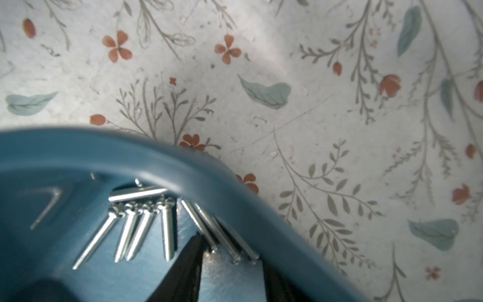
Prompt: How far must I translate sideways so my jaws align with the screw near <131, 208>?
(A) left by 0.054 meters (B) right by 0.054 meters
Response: (A) left by 0.054 meters

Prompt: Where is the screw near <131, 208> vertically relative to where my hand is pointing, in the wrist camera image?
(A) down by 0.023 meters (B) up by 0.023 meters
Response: (B) up by 0.023 meters

